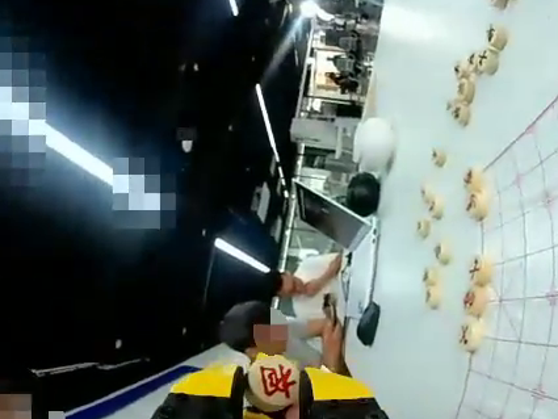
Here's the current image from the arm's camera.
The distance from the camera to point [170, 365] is 3.21m.
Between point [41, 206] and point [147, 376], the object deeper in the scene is point [147, 376].
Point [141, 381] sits 2.55m from the camera.
